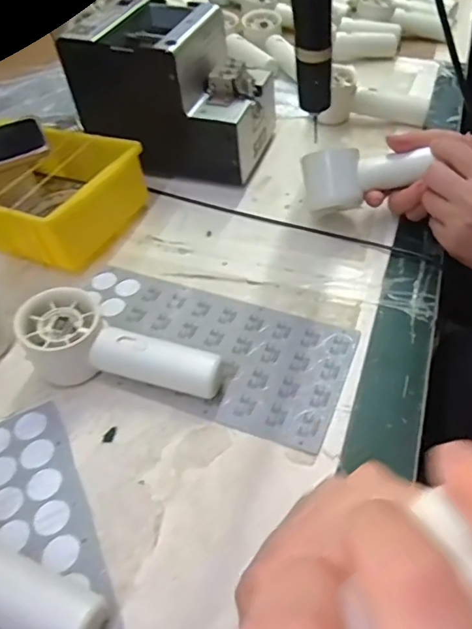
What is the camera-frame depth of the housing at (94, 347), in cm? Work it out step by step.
Edge pixels: (17, 341), (219, 358)
Physical size across the line of sight ≈ 15.2 cm
Apparent size = √((219 - 17)² + (358 - 341)²) = 203 px
Focal length ≈ 530 px
Depth = focal length · physical size / apparent size = 530 · 15.2 / 203 = 39.7 cm
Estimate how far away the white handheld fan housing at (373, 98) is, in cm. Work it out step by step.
Edge pixels: (330, 93), (425, 121)
Physical size across the line of sight ≈ 12.0 cm
Apparent size = √((425 - 330)² + (121 - 93)²) = 99 px
Depth = focal length · physical size / apparent size = 530 · 12.0 / 99 = 64.2 cm
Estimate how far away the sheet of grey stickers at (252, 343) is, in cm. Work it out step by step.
Edge pixels: (85, 287), (347, 373)
Physical size across the line of sight ≈ 22.3 cm
Apparent size = √((347 - 85)² + (373 - 287)²) = 276 px
Depth = focal length · physical size / apparent size = 530 · 22.3 / 276 = 42.8 cm
